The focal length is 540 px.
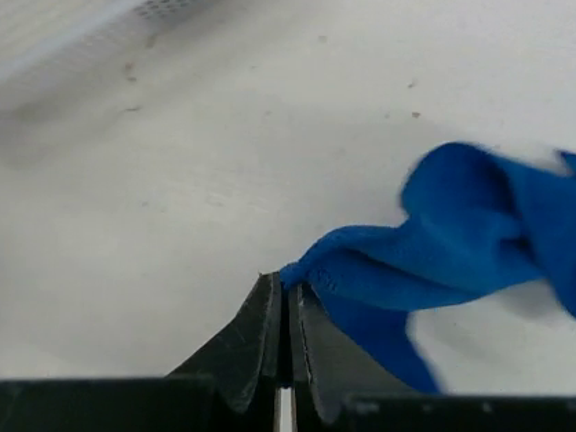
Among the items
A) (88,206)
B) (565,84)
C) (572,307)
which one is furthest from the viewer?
(88,206)

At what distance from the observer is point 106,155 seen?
1.625 feet

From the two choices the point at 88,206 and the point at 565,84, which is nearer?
the point at 565,84

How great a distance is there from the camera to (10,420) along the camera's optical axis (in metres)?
0.033

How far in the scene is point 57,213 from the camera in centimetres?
49.4

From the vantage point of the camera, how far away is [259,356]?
0.088 meters

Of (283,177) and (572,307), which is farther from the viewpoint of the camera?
(283,177)

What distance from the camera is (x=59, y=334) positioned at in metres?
0.477

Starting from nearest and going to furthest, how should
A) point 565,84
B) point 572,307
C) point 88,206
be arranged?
point 572,307, point 565,84, point 88,206

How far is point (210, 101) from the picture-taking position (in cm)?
48.7

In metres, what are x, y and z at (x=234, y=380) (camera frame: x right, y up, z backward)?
(-0.008, -0.023, -0.077)

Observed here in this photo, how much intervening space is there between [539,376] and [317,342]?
382 millimetres

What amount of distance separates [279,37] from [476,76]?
0.571ft

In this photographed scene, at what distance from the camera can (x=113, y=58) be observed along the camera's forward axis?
0.509m

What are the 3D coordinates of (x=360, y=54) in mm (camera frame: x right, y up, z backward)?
(63, 140, -472)

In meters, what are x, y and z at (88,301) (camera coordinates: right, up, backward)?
(-0.176, -0.075, -0.477)

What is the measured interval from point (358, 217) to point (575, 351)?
195 mm

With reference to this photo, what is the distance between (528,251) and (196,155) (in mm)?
283

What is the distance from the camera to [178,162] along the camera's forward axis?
0.483 metres

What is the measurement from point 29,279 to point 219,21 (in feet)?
0.956

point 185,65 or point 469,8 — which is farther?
point 185,65

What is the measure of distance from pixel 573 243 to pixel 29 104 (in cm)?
48.8

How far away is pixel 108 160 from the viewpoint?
49.4cm
